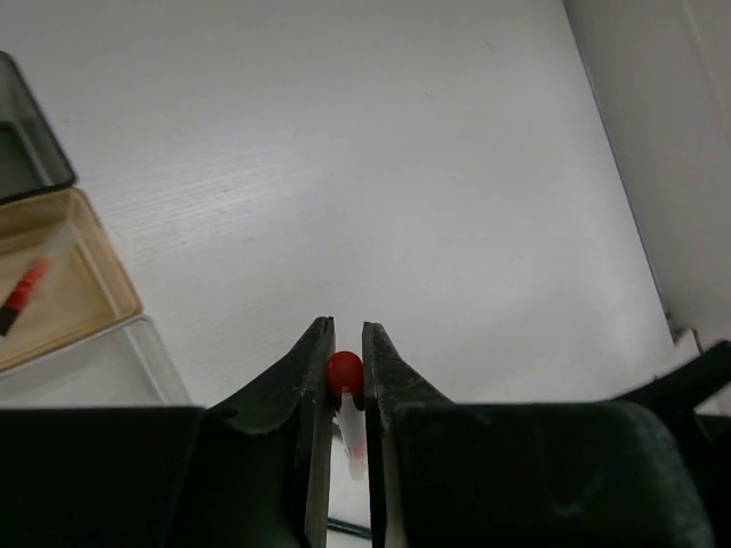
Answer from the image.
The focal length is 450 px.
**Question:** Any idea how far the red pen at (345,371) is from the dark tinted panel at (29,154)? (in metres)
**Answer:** 0.296 metres

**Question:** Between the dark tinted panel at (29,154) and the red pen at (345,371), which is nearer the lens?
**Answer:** The red pen

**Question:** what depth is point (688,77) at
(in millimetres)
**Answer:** 726 millimetres

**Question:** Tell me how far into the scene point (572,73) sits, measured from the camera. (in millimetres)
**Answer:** 743 millimetres

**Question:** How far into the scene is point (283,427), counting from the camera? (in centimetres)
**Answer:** 6.5 centimetres

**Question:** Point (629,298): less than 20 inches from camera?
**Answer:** No

